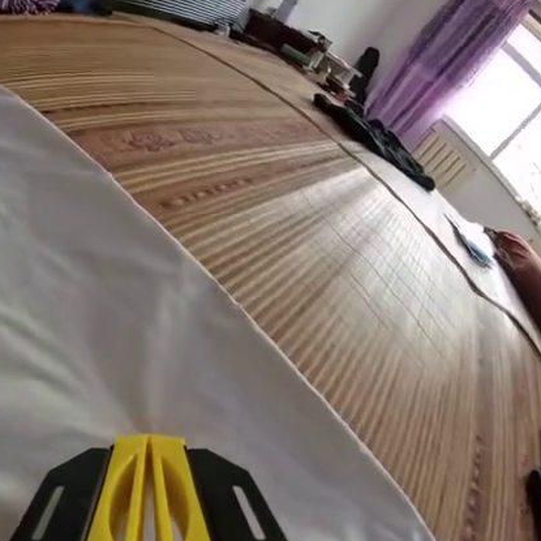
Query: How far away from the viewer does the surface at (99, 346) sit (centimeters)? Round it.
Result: 22
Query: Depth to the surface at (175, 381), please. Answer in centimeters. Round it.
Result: 24
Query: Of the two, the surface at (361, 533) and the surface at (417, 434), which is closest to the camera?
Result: surface at (361, 533)
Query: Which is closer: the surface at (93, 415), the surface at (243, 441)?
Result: surface at (93, 415)
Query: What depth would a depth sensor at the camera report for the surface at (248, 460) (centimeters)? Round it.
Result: 23
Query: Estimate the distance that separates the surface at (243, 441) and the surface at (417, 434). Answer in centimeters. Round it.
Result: 27
